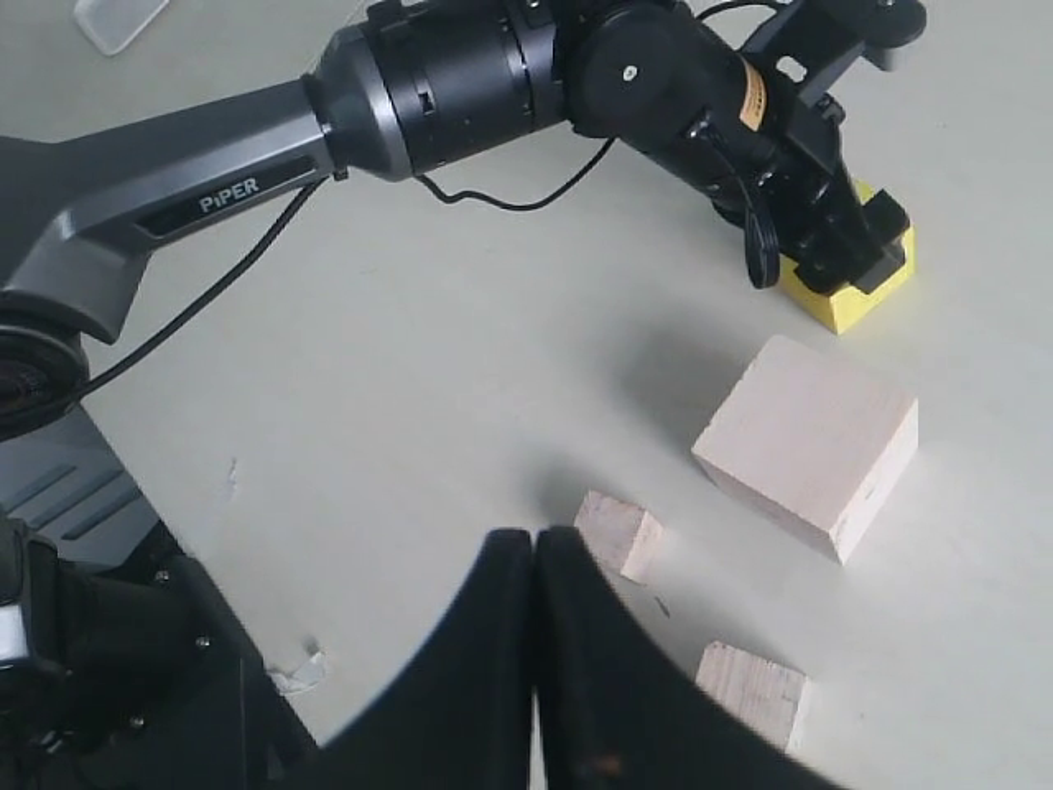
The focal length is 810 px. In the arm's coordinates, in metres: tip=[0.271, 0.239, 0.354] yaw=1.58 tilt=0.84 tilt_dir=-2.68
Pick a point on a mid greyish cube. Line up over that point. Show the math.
Mid greyish cube: at (754, 692)
Spot straight below the gripper: (823, 667)
Error right in the picture ≈ -0.029 m
Error up in the picture ≈ -0.013 m
Picture right, in the arm's axes = (cos(yaw), sin(yaw)) = (cos(1.58), sin(1.58)) = (-0.009, 1.000)
Picture up, in the arm's axes = (-sin(yaw), cos(yaw)) = (-1.000, -0.009)
Move = error right * picture right + error up * picture up = -0.029 * (-0.009, 1.000) + (-0.013) * (-1.000, -0.009) = (0.013, -0.029) m
Goal = tip + move = (0.271, 0.239) + (0.013, -0.029) = (0.284, 0.210) m
Distance to move = sqrt(0.013^2 + (-0.029)^2) = 0.032 m
Lined up before moving (within 0.02 m)? 0.032 >= 0.02, so no
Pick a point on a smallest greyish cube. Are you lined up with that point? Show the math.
Smallest greyish cube: at (619, 532)
Spot straight below the gripper: (823, 667)
Error right in the picture ≈ -0.100 m
Error up in the picture ≈ 0.072 m
Picture right, in the arm's axes = (cos(yaw), sin(yaw)) = (cos(1.58), sin(1.58)) = (-0.009, 1.000)
Picture up, in the arm's axes = (-sin(yaw), cos(yaw)) = (-1.000, -0.009)
Move = error right * picture right + error up * picture up = -0.100 * (-0.009, 1.000) + 0.072 * (-1.000, -0.009) = (-0.071, -0.101) m
Goal = tip + move = (0.271, 0.239) + (-0.071, -0.101) = (0.200, 0.138) m
Distance to move = sqrt((-0.071)^2 + (-0.101)^2) = 0.123 m
Lined up (within 0.02 m)? 0.123 >= 0.02, so no
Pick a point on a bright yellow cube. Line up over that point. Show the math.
Bright yellow cube: at (858, 292)
Spot straight below the gripper: (823, 667)
Error right in the picture ≈ 0.047 m
Error up in the picture ≈ 0.206 m
Picture right, in the arm's axes = (cos(yaw), sin(yaw)) = (cos(1.58), sin(1.58)) = (-0.009, 1.000)
Picture up, in the arm's axes = (-sin(yaw), cos(yaw)) = (-1.000, -0.009)
Move = error right * picture right + error up * picture up = 0.047 * (-0.009, 1.000) + 0.206 * (-1.000, -0.009) = (-0.206, 0.045) m
Goal = tip + move = (0.271, 0.239) + (-0.206, 0.045) = (0.065, 0.284) m
Distance to move = sqrt((-0.206)^2 + 0.045^2) = 0.211 m
Lined up before moving (within 0.02 m)? 0.211 >= 0.02, so no
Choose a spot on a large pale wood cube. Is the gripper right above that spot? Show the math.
Large pale wood cube: at (805, 443)
Spot straight below the gripper: (823, 667)
Error right in the picture ≈ 0.012 m (measured in the arm's xy plane; from this camera angle, the point appears left of the landing spot)
Error up in the picture ≈ 0.104 m
Picture right, in the arm's axes = (cos(yaw), sin(yaw)) = (cos(1.58), sin(1.58)) = (-0.009, 1.000)
Picture up, in the arm's axes = (-sin(yaw), cos(yaw)) = (-1.000, -0.009)
Move = error right * picture right + error up * picture up = 0.012 * (-0.009, 1.000) + 0.104 * (-1.000, -0.009) = (-0.104, 0.011) m
Goal = tip + move = (0.271, 0.239) + (-0.104, 0.011) = (0.167, 0.250) m
Distance to move = sqrt((-0.104)^2 + 0.011^2) = 0.105 m
Lined up (within 0.02 m)? 0.105 >= 0.02, so no
